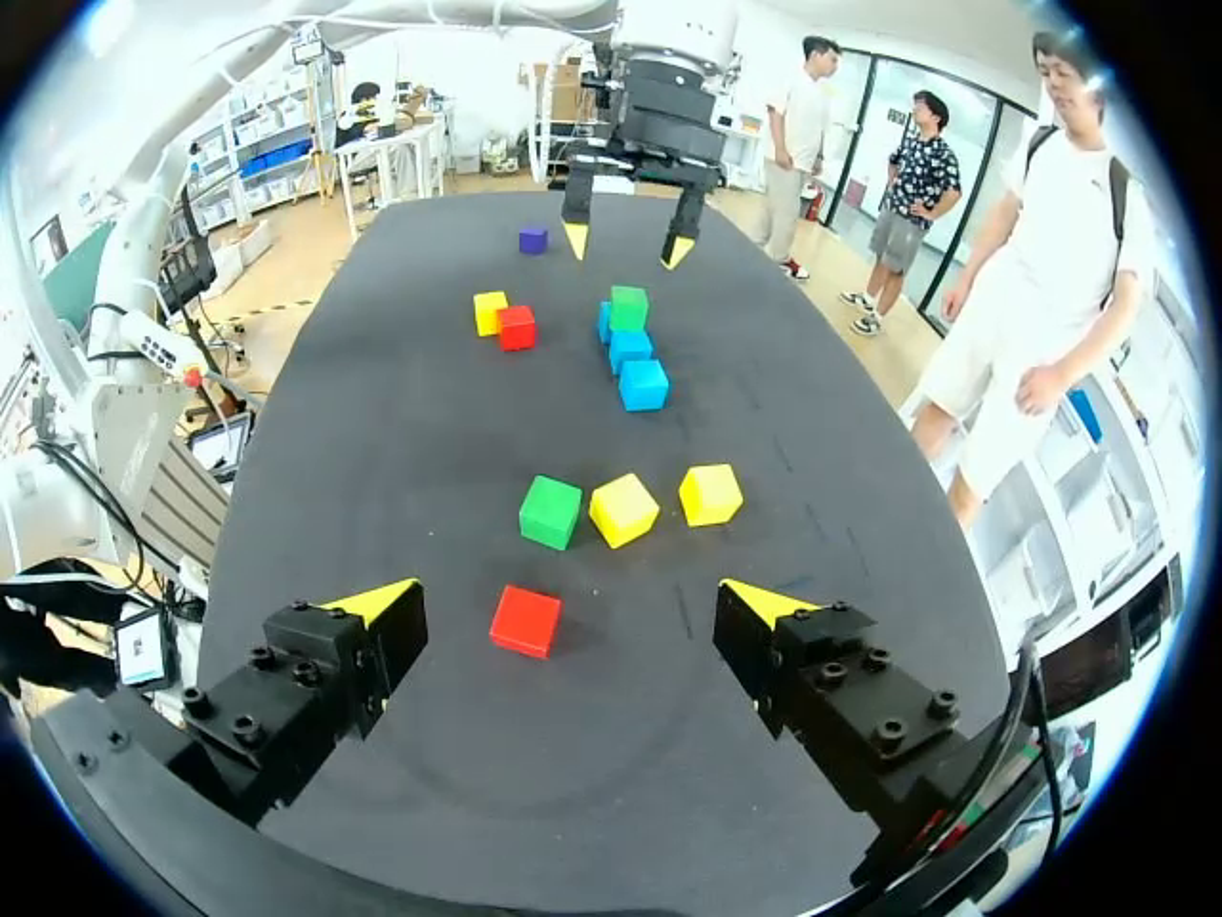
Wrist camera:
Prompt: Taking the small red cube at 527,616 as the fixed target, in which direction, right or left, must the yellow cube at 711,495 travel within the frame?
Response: left

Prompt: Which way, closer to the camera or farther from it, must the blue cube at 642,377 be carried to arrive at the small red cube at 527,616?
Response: closer

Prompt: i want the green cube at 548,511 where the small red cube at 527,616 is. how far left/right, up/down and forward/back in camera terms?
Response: 0.8 centimetres to the left, 4.9 centimetres down, 4.0 centimetres back

